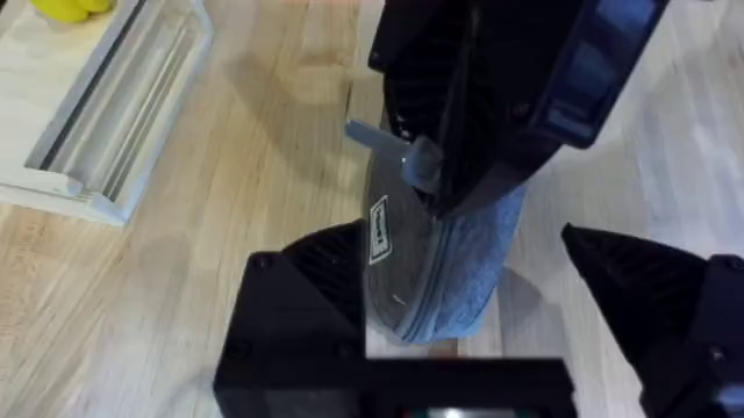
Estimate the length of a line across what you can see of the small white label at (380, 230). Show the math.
Physical size ≈ 3.6 cm
Edges: (380, 260), (382, 198)
Apparent size = √((382 - 380)² + (260 - 198)²) = 62 px
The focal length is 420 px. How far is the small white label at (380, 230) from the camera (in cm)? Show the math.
Depth = focal length · physical size / apparent size = 420 · 3.6 / 62 = 24.4 cm
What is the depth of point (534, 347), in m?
0.27
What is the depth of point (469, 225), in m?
0.19
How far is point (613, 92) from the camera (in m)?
0.12
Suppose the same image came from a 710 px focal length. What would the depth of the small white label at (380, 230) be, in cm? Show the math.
Depth = focal length · physical size / apparent size = 710 · 3.6 / 62 = 41.2 cm
